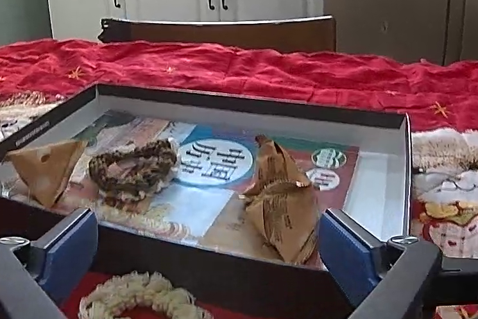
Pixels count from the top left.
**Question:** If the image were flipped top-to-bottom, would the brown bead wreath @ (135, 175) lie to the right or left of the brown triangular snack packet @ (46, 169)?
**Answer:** right

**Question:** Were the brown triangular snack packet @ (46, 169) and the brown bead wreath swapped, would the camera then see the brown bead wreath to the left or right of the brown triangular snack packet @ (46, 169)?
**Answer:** left

